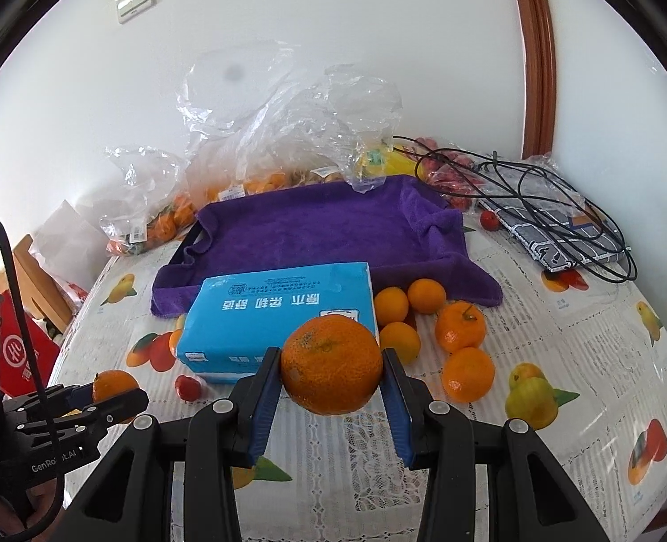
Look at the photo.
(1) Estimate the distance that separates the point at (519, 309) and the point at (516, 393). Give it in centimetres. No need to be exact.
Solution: 9
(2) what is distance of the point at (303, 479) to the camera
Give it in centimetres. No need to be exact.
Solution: 15
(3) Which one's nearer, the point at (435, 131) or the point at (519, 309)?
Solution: point at (519, 309)
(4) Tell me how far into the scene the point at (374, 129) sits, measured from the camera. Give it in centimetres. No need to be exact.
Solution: 35
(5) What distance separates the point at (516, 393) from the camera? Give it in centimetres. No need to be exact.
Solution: 17
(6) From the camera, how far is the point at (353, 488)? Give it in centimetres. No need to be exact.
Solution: 14
